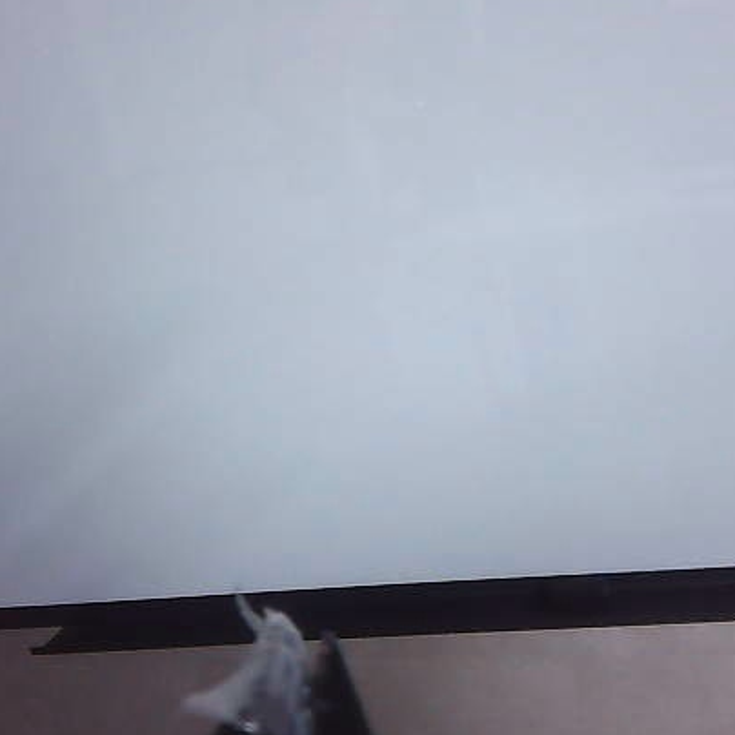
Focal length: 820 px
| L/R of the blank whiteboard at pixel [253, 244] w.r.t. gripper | Left. |
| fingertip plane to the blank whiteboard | 32.3 cm. |
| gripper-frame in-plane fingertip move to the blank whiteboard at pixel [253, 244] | Left 6.0 cm / down 8.2 cm. |
